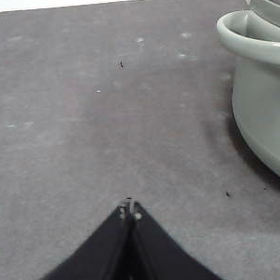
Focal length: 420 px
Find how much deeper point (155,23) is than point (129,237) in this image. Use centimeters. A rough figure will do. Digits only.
54
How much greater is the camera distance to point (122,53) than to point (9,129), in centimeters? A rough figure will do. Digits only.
15
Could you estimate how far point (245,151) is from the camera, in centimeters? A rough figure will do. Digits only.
35
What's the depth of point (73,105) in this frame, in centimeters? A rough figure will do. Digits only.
44
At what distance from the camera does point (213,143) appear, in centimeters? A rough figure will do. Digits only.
37
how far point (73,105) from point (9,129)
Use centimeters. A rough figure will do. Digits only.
7
